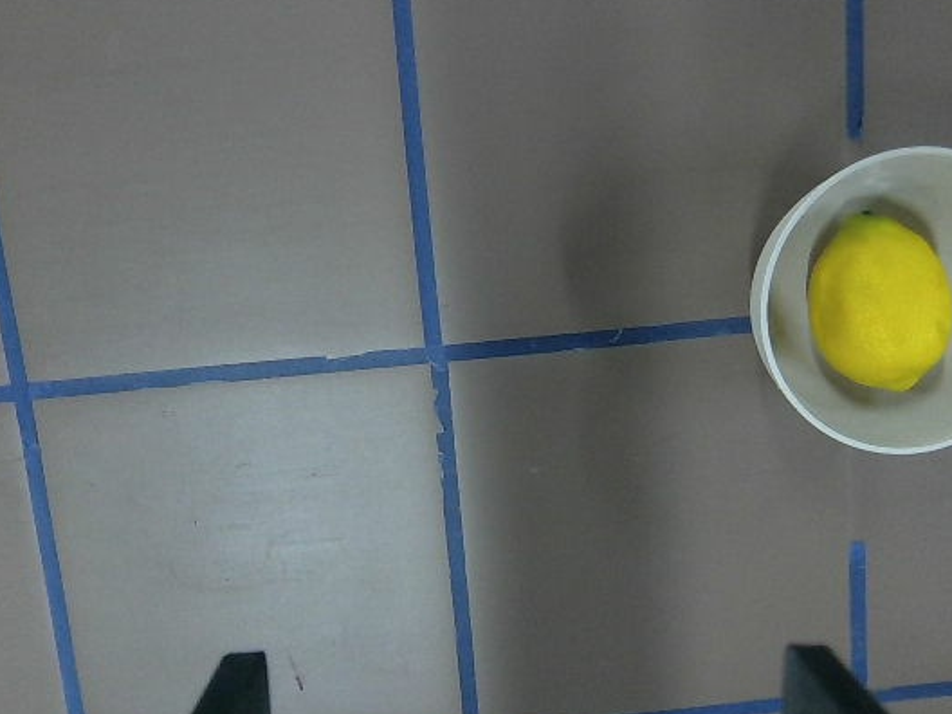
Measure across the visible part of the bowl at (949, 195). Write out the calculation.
Actual size: about 14.8 cm
Opposite edges: (888, 152), (888, 453)
Size in the image = 453 - 152 = 301 px
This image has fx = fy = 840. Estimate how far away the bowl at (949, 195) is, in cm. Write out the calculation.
Distance = focal length * actual size / size in the image = 840 * 14.8 / 301 = 41.3 cm
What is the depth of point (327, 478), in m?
0.490
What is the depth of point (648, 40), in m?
0.453
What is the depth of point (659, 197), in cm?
46.6
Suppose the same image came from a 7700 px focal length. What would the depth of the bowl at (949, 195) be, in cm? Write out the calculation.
Distance = focal length * actual size / size in the image = 7700 * 14.8 / 301 = 378.6 cm
